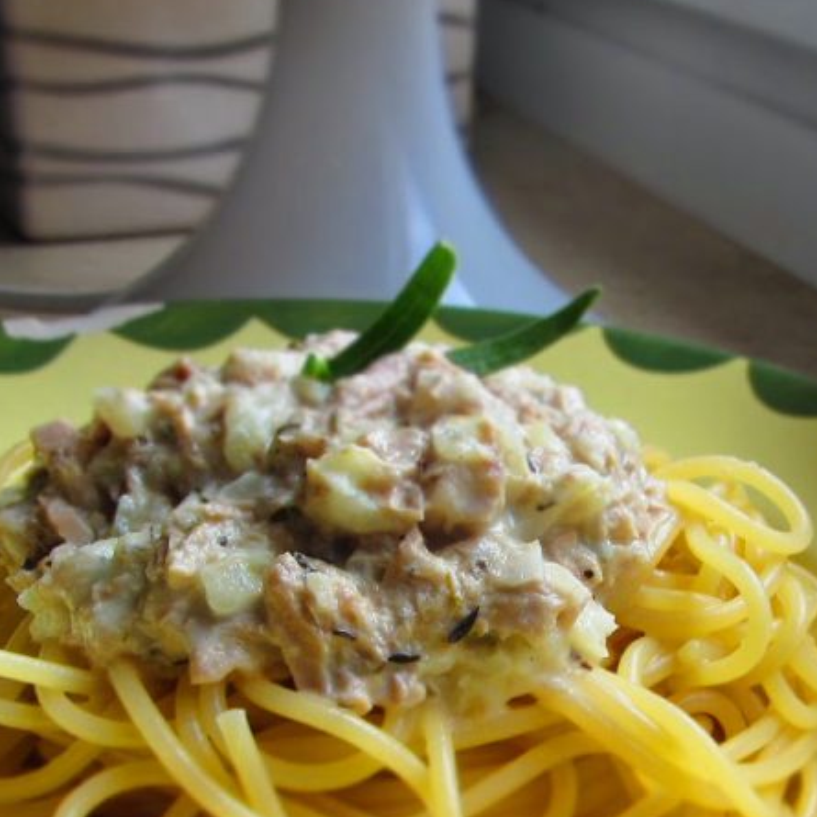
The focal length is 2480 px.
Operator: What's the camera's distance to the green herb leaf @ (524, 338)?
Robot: roughly 44.9 cm
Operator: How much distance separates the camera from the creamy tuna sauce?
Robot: roughly 40.3 cm
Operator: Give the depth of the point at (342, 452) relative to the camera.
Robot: roughly 40.3 cm
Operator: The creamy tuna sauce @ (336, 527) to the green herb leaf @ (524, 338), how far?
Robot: roughly 6.5 cm
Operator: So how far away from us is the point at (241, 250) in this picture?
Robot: roughly 58.3 cm
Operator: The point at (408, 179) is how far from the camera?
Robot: roughly 59.0 cm
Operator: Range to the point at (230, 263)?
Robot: roughly 58.3 cm
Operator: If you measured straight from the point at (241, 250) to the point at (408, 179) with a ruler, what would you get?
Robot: roughly 4.3 cm
